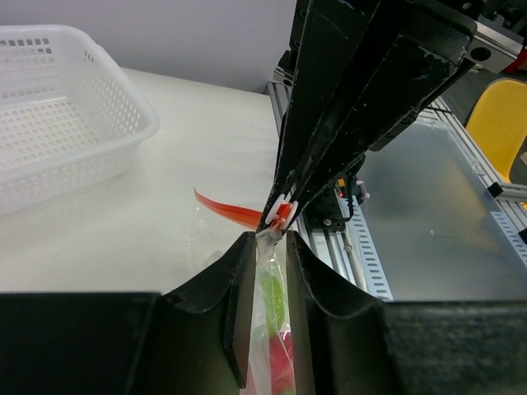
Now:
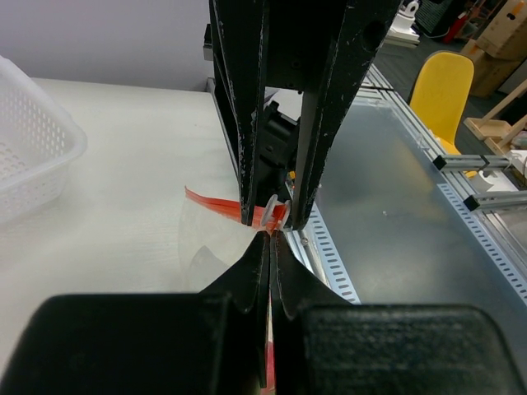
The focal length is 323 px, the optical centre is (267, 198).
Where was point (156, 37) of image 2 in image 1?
[226, 38]
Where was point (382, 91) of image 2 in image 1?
[439, 112]
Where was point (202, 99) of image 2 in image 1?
[261, 101]
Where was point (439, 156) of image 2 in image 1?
[495, 183]
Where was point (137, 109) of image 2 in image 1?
[200, 103]
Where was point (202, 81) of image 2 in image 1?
[263, 83]
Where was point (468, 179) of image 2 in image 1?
[525, 212]
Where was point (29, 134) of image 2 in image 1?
[106, 114]
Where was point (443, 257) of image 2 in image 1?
[491, 286]
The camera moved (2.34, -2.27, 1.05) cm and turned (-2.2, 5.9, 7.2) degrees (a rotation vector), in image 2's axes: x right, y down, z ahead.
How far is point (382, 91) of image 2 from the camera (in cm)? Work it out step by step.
In image 1: (439, 112)
Lens distortion: small
Corrected for the turn = (439, 112) rotated by (2.2, -5.9, -7.2) degrees = (388, 85)
Disparity in x = 388 - 382 = 6 px, too small to triangulate
Estimated depth ≈ 96.7 cm
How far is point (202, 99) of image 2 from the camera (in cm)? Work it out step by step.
In image 1: (261, 101)
Lens distortion: small
Corrected for the turn = (261, 101) rotated by (2.2, -5.9, -7.2) degrees = (214, 90)
Disparity in x = 214 - 202 = 12 px
Pixels from centre = 214 - 267 = -53 px
Depth = (focal length × move right - pixels from centre × move ahead) / disparity = (323 × 2.34 - (-53) × 1.05) / 12 = (755.82 - (-55.65)) / 12 = 811.47 / 12 = 67.6 cm
